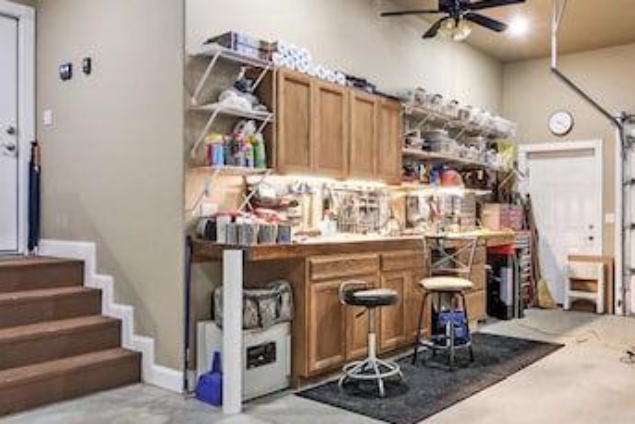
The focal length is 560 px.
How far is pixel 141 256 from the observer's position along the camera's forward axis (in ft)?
14.5

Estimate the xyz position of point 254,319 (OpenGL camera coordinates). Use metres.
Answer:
(-0.39, -0.72, -3.84)

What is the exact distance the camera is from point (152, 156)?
4331 millimetres

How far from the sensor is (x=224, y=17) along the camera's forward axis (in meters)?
4.34

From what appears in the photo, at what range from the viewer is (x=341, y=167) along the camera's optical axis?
4.78 meters

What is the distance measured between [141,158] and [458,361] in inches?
116

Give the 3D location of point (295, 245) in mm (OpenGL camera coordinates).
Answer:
(-128, -235, -3934)

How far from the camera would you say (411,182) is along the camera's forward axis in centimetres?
582

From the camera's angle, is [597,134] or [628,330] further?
[597,134]

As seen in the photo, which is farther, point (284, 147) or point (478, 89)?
point (478, 89)

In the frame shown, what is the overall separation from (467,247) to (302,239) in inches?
86.1

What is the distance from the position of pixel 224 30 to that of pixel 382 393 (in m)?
2.85

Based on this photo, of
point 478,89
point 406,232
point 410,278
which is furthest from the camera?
point 478,89

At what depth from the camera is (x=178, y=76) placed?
4.12m

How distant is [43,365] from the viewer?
4087 millimetres

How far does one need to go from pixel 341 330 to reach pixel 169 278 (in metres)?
1.28

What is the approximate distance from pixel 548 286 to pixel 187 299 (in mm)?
5179

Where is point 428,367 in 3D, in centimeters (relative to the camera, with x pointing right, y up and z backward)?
(90, -125, -436)

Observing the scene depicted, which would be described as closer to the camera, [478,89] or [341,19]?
[341,19]

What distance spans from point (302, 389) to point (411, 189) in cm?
289

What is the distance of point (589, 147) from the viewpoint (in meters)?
6.90

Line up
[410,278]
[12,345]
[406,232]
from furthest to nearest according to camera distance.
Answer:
[406,232] → [410,278] → [12,345]

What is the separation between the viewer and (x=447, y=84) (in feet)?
22.0
